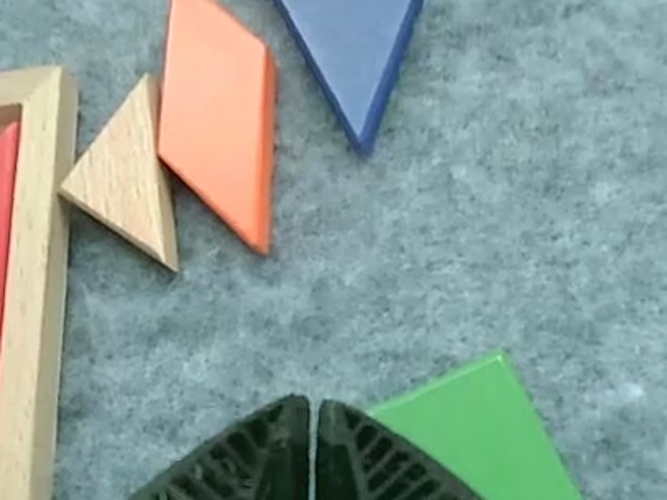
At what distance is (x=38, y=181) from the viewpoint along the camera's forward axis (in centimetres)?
17.1

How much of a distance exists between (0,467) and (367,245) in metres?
0.09

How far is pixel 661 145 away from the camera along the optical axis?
15.7 centimetres

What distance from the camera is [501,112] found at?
167mm

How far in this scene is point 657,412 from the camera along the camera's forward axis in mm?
140

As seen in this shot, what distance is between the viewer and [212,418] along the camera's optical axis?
0.15 meters

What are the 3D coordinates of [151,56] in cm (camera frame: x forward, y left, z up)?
(19.0, 4.5, 4.8)

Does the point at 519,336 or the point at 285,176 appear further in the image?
the point at 285,176

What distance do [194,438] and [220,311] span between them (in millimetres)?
27

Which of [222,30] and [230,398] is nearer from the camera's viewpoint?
[230,398]

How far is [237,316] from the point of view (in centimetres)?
16.1

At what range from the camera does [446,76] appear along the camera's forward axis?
17.3 cm

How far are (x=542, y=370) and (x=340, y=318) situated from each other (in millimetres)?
43

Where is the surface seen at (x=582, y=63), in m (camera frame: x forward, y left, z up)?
(0.167, -0.056, 0.042)

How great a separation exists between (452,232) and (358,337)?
3.0 centimetres

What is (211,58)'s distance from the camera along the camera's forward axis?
17.4 cm

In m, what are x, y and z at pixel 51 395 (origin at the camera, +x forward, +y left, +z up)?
(0.159, 0.060, -0.031)

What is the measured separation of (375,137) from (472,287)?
4.0 cm

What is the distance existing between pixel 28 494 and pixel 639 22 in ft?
0.54

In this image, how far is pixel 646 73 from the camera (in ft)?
0.54

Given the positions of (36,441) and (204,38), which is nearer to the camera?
(36,441)
